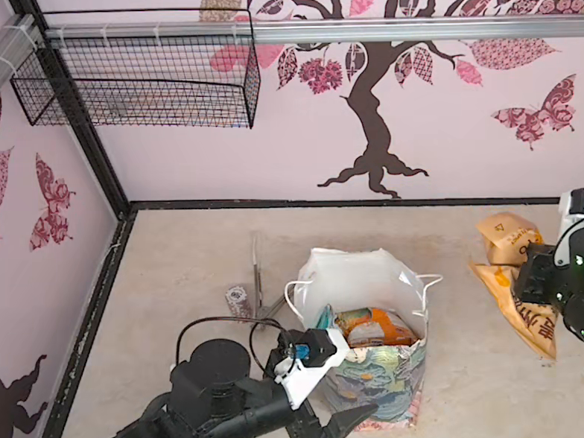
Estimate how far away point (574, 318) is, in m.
0.572
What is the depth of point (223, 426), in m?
0.546
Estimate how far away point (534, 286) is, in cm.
64.6
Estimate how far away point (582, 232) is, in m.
0.550
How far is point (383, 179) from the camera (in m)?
1.239
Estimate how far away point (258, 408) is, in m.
0.568
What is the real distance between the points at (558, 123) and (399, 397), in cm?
69.5
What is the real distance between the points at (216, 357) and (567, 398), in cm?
67.4
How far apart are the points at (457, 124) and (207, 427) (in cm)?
84.7
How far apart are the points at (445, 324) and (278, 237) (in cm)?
40.8
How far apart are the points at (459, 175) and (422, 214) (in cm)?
12.7
